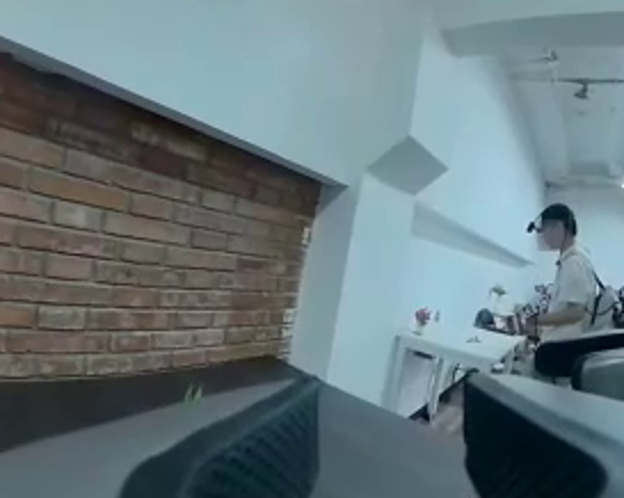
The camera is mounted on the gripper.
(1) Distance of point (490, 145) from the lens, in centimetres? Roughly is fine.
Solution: Approximately 243 centimetres.
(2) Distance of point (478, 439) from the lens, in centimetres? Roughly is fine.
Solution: Approximately 10 centimetres.
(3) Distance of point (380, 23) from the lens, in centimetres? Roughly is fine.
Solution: Approximately 119 centimetres.
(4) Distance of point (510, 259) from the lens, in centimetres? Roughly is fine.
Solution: Approximately 360 centimetres.
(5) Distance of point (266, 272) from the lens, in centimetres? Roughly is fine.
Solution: Approximately 121 centimetres.
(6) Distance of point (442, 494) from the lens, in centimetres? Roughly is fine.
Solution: Approximately 60 centimetres.
